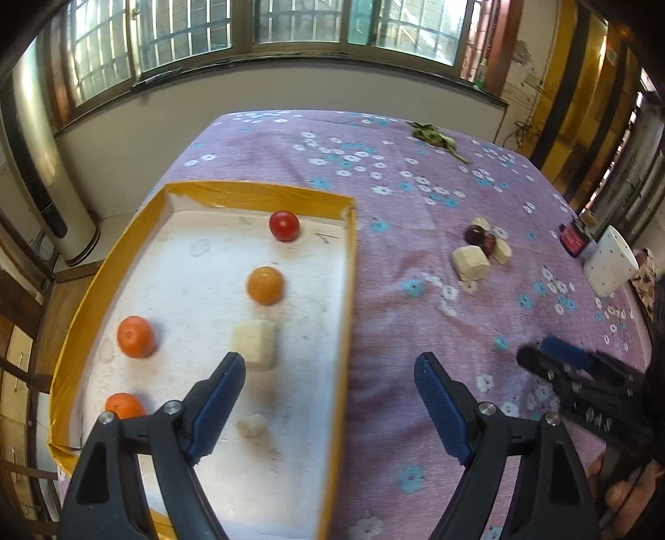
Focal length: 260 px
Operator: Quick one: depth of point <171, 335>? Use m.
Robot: Point <171, 335> sits about 0.188 m away.
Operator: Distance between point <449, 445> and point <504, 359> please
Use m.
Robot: roughly 0.185 m
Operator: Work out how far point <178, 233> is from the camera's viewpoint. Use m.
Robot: I'd estimate 0.252 m.
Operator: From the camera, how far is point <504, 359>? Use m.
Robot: It's 0.198 m away.
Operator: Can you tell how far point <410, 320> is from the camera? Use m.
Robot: Estimated at 0.219 m.
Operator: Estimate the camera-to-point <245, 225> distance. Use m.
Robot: 0.267 m, roughly.
